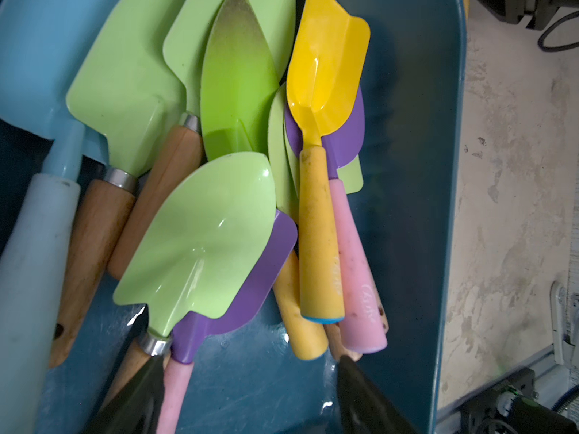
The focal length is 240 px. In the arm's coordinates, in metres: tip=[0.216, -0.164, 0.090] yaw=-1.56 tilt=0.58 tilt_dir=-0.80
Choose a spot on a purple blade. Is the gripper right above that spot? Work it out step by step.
Purple blade: at (196, 326)
Spot straight below the gripper: (211, 288)
Error right in the picture ≈ -0.009 m
Error up in the picture ≈ -0.023 m
Picture right, in the arm's axes = (cos(yaw), sin(yaw)) = (cos(-1.56), sin(-1.56)) = (0.011, -1.000)
Picture up, in the arm's axes = (-sin(yaw), cos(yaw)) = (1.000, 0.011)
Move = error right × picture right + error up × picture up = -0.009 × (0.011, -1.000) + (-0.023) × (1.000, 0.011) = (-0.023, 0.009) m
New position = tip + move = (0.216, -0.164) + (-0.023, 0.009) = (0.193, -0.155) m
Distance to move = √((-0.023)² + 0.009²) = 0.025 m
Lined up (within 0.02 m)? 0.025 ≥ 0.02, so no
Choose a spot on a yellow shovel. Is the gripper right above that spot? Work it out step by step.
Yellow shovel: at (332, 40)
Spot straight below the gripper: (211, 288)
Error right in the picture ≈ 0.083 m
Error up in the picture ≈ 0.150 m
Picture right, in the arm's axes = (cos(yaw), sin(yaw)) = (cos(-1.56), sin(-1.56)) = (0.011, -1.000)
Picture up, in the arm's axes = (-sin(yaw), cos(yaw)) = (1.000, 0.011)
Move = error right × picture right + error up × picture up = 0.083 × (0.011, -1.000) + 0.150 × (1.000, 0.011) = (0.151, -0.081) m
New position = tip + move = (0.216, -0.164) + (0.151, -0.081) = (0.367, -0.245) m
Distance to move = √(0.151² + (-0.081)²) = 0.171 m
Lined up (within 0.02 m)? 0.171 ≥ 0.02, so no
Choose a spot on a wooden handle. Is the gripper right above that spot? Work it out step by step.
Wooden handle: at (181, 154)
Spot straight below the gripper: (211, 288)
Error right in the picture ≈ -0.017 m
Error up in the picture ≈ 0.073 m
Picture right, in the arm's axes = (cos(yaw), sin(yaw)) = (cos(-1.56), sin(-1.56)) = (0.011, -1.000)
Picture up, in the arm's axes = (-sin(yaw), cos(yaw)) = (1.000, 0.011)
Move = error right × picture right + error up × picture up = -0.017 × (0.011, -1.000) + 0.073 × (1.000, 0.011) = (0.073, 0.018) m
New position = tip + move = (0.216, -0.164) + (0.073, 0.018) = (0.289, -0.146) m
Distance to move = √(0.073² + 0.018²) = 0.075 m
Lined up (within 0.02 m)? 0.075 ≥ 0.02, so no
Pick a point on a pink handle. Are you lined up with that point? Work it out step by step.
Pink handle: at (364, 338)
Spot straight below the gripper: (211, 288)
Error right in the picture ≈ 0.076 m
Error up in the picture ≈ -0.024 m
Picture right, in the arm's axes = (cos(yaw), sin(yaw)) = (cos(-1.56), sin(-1.56)) = (0.011, -1.000)
Picture up, in the arm's axes = (-sin(yaw), cos(yaw)) = (1.000, 0.011)
Move = error right × picture right + error up × picture up = 0.076 × (0.011, -1.000) + (-0.024) × (1.000, 0.011) = (-0.023, -0.076) m
New position = tip + move = (0.216, -0.164) + (-0.023, -0.076) = (0.193, -0.240) m
Distance to move = √((-0.023)² + (-0.076)²) = 0.079 m
Lined up (within 0.02 m)? 0.079 ≥ 0.02, so no
